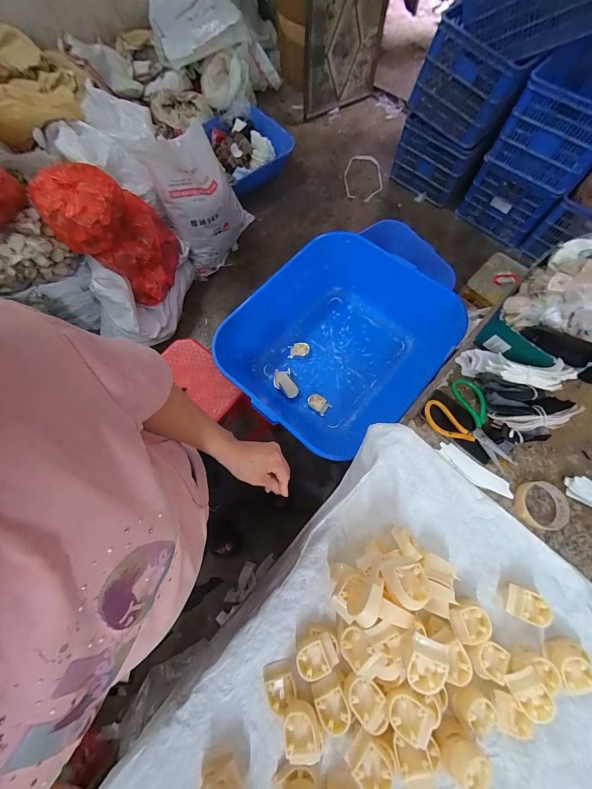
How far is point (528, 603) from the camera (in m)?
0.48
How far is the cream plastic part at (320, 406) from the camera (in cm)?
88.9
